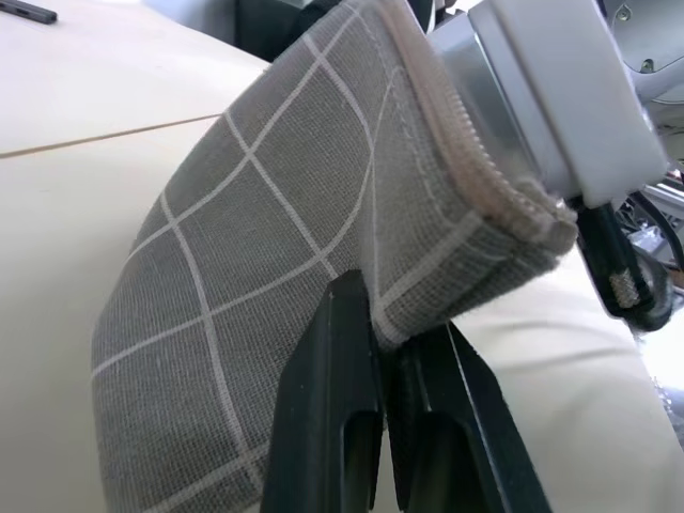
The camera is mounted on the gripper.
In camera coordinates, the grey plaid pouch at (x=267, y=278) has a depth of 11 cm.
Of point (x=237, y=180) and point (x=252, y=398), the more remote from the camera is point (x=237, y=180).
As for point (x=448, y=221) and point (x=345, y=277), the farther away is point (x=345, y=277).
